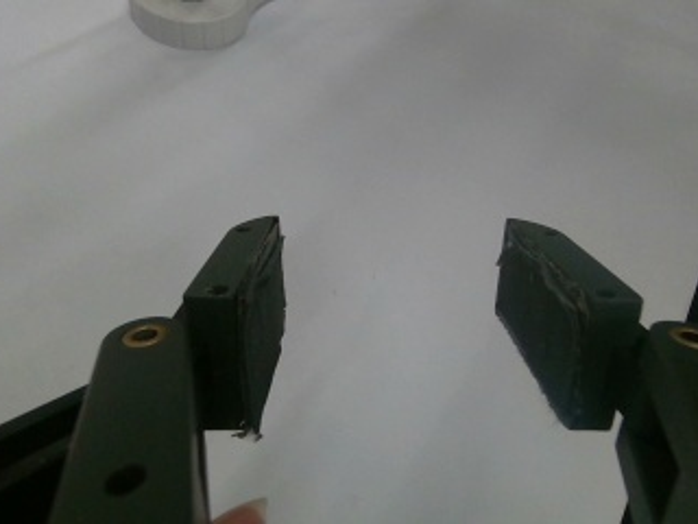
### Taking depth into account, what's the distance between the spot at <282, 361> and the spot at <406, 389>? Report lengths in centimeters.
Around 4.8 cm, point to point.

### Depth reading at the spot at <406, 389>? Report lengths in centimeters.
18.0 cm or so.

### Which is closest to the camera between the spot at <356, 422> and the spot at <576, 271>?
The closer one is the spot at <576, 271>.

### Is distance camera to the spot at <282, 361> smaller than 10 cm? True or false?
false

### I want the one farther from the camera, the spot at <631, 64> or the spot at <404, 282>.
The spot at <631, 64> is the farther one.

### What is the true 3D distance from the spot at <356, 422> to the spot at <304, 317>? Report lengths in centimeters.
~4.4 cm

